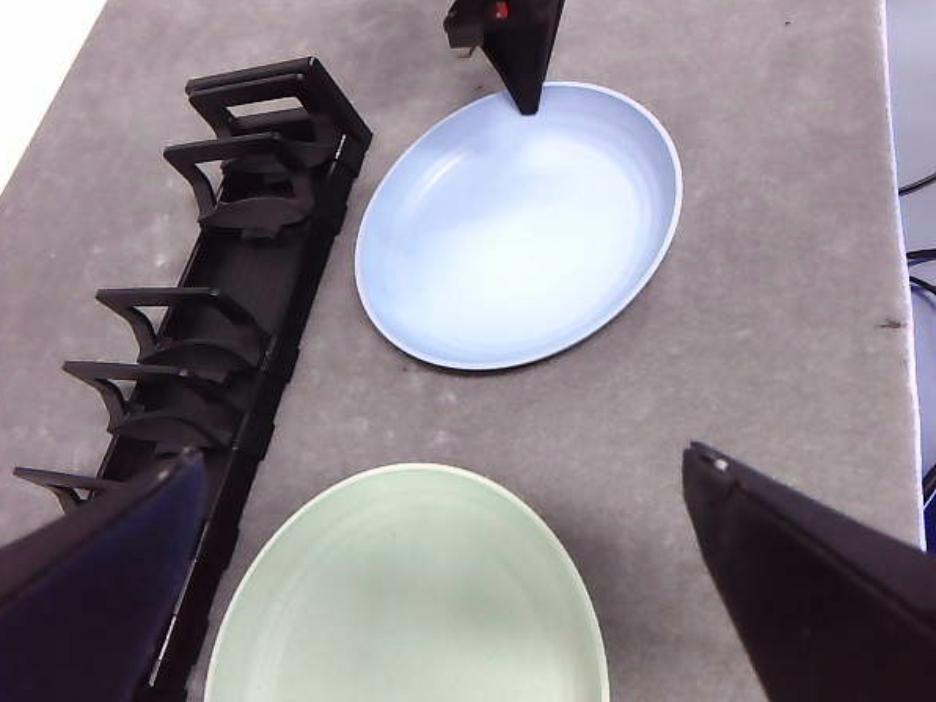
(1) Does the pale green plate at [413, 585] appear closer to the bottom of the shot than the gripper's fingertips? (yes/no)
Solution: Yes.
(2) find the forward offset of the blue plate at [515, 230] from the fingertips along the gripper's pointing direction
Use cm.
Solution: 31.1 cm.
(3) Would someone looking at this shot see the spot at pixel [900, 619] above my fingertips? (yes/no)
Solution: No.
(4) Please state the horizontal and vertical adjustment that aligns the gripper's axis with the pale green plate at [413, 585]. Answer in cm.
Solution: Left 1.6 cm, down 17.2 cm.
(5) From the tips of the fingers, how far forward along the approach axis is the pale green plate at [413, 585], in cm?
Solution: 17.2 cm.
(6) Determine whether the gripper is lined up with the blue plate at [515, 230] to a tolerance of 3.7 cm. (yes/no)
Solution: No.
